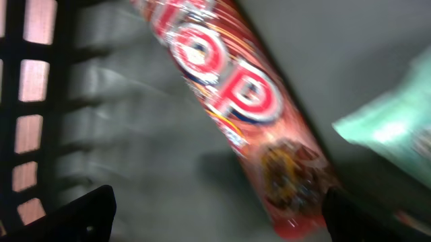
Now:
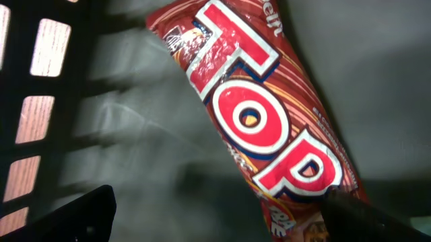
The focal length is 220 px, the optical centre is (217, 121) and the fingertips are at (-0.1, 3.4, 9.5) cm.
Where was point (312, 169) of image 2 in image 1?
[254, 93]
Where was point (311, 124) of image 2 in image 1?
[247, 54]
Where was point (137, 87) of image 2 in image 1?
[116, 51]
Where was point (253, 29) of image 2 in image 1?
out of view
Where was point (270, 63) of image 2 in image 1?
[208, 7]
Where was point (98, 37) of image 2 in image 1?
[79, 10]
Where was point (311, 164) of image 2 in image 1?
[252, 88]
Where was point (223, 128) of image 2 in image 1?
[180, 65]
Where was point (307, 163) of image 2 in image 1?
[248, 87]
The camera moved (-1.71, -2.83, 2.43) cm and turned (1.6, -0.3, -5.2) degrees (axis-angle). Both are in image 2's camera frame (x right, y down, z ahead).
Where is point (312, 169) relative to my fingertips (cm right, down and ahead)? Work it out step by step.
Same point in image 1: (254, 93)
Lens distortion: small
Without the rotation = (254, 93) rotated by (-1.6, 0.3, 5.2) degrees = (257, 103)
Shift in y = 103 - 169 = -66 px
Pixels from centre = 103 - 121 = -18 px
Depth = (focal length * move down - pixels from centre * move ahead) / shift = (220 * (-2.83) - (-18) * 2.43) / (-66) = (-622.6 - (-43.74)) / (-66) = -578.86 / (-66) = 8.8 cm
Right of the camera = (x - centre x) * depth / focal length = (312 - 217) * 8.8 / 220 = 3.8 cm
Down from the camera = (y - centre y) * depth / focal length = (169 - 121) * 8.8 / 220 = 1.9 cm
Offset = (right, down, depth) - fingertips = (3.8, 1.9, 8.8) - (-0.1, 3.4, 9.5) = (3.9, -1.5, -0.7) cm
Is that point where the fingertips would close? maybe
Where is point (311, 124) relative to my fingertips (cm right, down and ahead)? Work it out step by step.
Same point in image 1: (247, 54)
Lens distortion: small
Without the rotation = (247, 54) rotated by (-1.6, 0.3, 5.2) degrees = (254, 64)
Shift in y = 64 - 124 = -60 px
Pixels from centre = 64 - 121 = -57 px
Depth = (focal length * move down - pixels from centre * move ahead) / shift = (220 * (-2.83) - (-57) * 2.43) / (-60) = (-622.6 - (-138.51)) / (-60) = -484.09 / (-60) = 8.1 cm
Right of the camera = (x - centre x) * depth / focal length = (311 - 217) * 8.1 / 220 = 3.5 cm
Down from the camera = (y - centre y) * depth / focal length = (124 - 121) * 8.1 / 220 = 0.1 cm
Offset = (right, down, depth) - fingertips = (3.5, 0.1, 8.1) - (-0.1, 3.4, 9.5) = (3.6, -3.3, -1.4) cm
Is that point where the fingertips would close? no
